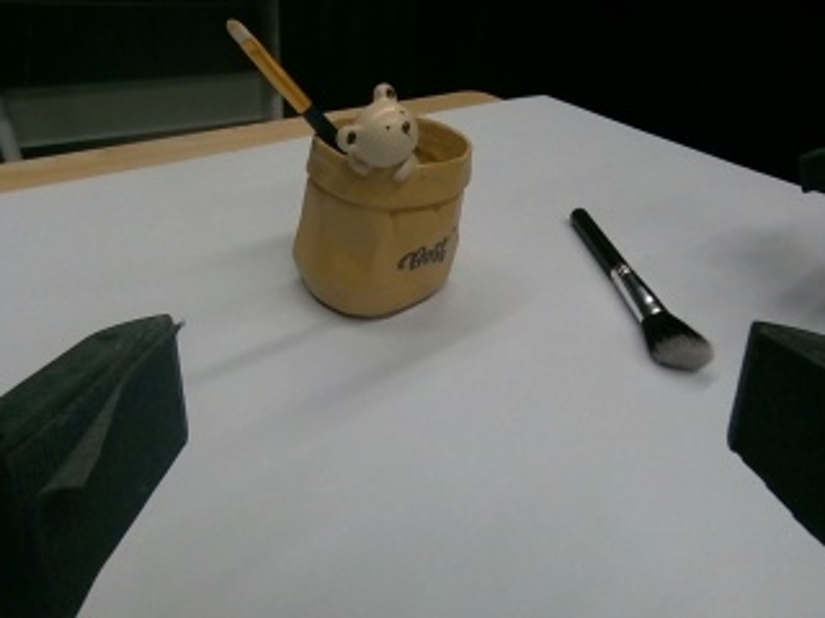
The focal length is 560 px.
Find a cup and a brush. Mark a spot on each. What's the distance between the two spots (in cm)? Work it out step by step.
Cup: pixel (377, 227), depth: about 24.5 cm
Brush: pixel (679, 346), depth: about 26.1 cm
Offset across the image: about 15.0 cm
Depth offset = 26.1 - 24.5 = 1.6 cm
Distance = sqrt(offset across the image^2 + depth offset^2) = sqrt(15.0^2 + 1.6^2) = 15.1 cm
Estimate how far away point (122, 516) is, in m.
0.074
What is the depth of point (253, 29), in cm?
161.2
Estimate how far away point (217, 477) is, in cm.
19.4
